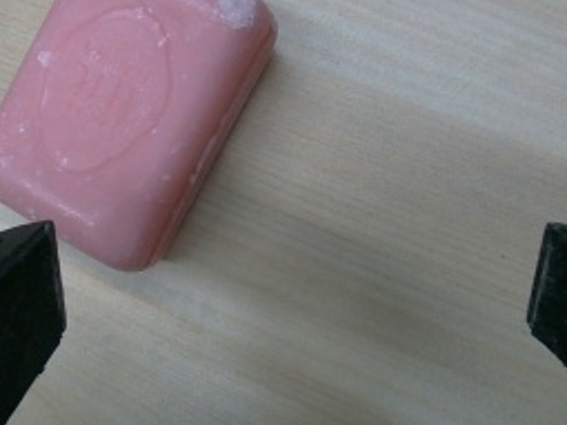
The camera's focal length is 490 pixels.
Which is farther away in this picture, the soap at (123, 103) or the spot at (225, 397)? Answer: spot at (225, 397)
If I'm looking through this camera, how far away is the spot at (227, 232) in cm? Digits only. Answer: 14.3
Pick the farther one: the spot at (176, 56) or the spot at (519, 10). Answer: spot at (519, 10)
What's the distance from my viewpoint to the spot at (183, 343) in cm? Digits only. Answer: 14.3
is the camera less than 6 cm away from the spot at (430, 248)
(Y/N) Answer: N
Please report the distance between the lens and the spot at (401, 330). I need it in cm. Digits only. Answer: 13.9
